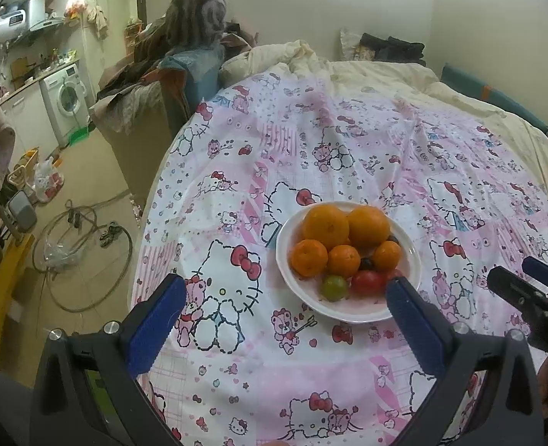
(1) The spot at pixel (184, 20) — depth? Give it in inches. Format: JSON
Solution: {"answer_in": 15.8}
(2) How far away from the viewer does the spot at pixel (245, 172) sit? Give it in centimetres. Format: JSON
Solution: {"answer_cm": 39.5}
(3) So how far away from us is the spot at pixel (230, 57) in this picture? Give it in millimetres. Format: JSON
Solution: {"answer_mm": 754}
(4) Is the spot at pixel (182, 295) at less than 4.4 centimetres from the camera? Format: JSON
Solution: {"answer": false}
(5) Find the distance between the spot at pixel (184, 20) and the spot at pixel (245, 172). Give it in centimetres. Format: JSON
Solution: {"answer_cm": 45.8}
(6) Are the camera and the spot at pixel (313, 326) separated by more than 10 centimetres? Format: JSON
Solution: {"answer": true}
